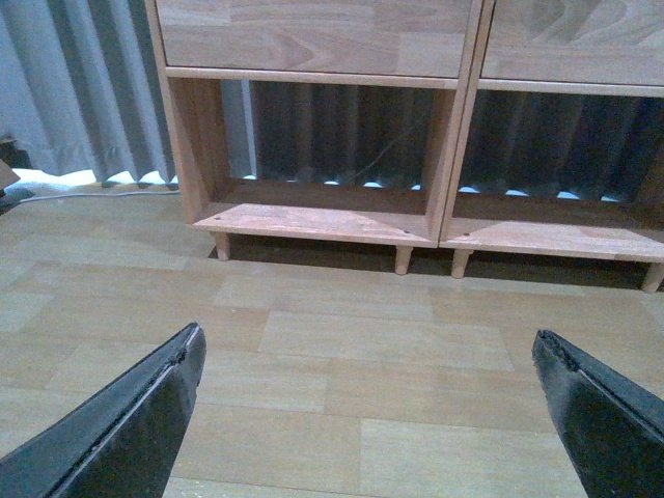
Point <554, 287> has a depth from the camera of 998 millimeters.
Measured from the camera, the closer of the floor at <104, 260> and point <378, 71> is point <378, 71>.
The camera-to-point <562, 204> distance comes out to 1135 millimeters.
